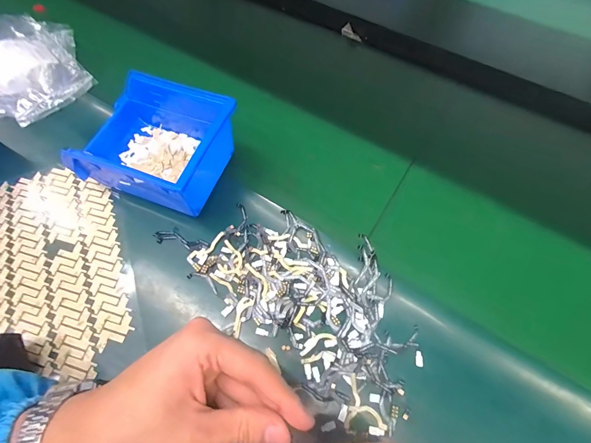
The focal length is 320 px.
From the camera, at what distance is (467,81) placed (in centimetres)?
48.6

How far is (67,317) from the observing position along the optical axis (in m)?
0.28

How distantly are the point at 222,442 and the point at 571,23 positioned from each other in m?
0.83

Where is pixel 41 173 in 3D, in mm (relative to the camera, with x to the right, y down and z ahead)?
(-280, -53, 336)

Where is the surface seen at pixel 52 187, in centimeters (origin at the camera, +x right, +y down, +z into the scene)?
(-26.0, -3.6, 32.8)

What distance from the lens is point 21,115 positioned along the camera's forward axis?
0.36 metres

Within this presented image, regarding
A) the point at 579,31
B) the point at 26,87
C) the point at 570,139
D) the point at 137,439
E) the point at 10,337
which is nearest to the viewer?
the point at 137,439

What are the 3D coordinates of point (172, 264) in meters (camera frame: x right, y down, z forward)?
(-0.116, 0.041, 0.298)

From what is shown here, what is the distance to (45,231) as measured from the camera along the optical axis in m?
0.31

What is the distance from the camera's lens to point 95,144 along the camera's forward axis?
311 mm

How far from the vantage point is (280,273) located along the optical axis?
29.3cm

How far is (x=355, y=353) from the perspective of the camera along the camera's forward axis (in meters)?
0.27

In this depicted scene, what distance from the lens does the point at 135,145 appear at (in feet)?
1.15

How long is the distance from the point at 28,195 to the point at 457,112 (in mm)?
585

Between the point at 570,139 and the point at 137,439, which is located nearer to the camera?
the point at 137,439

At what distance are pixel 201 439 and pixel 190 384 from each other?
0.03 metres

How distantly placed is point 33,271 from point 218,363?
228 mm

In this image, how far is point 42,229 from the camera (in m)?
0.31

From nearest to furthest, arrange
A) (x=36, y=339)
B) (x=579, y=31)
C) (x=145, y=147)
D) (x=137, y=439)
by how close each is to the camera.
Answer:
(x=137, y=439)
(x=36, y=339)
(x=145, y=147)
(x=579, y=31)

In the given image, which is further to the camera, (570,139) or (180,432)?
(570,139)

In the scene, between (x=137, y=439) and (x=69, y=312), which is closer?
(x=137, y=439)

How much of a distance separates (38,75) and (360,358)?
49.9 cm

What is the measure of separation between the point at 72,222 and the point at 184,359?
0.22m
